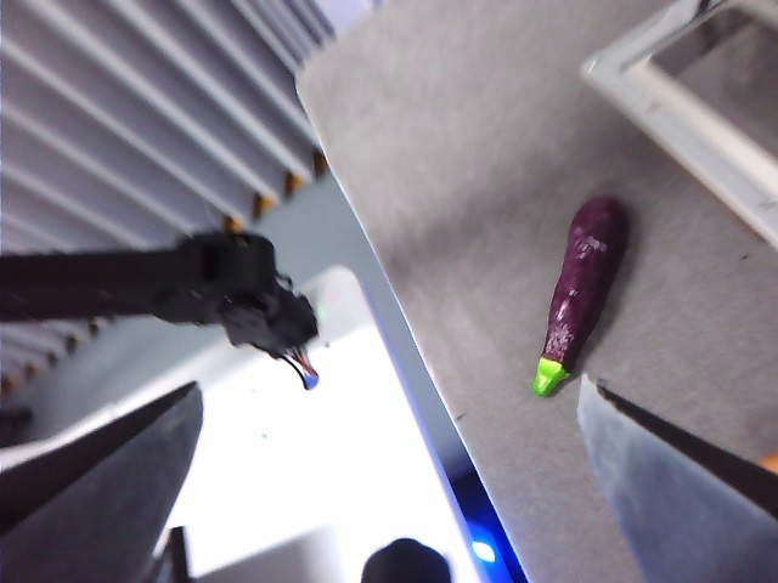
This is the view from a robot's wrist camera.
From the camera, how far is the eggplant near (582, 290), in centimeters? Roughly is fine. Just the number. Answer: 42
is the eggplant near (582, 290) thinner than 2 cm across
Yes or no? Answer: no
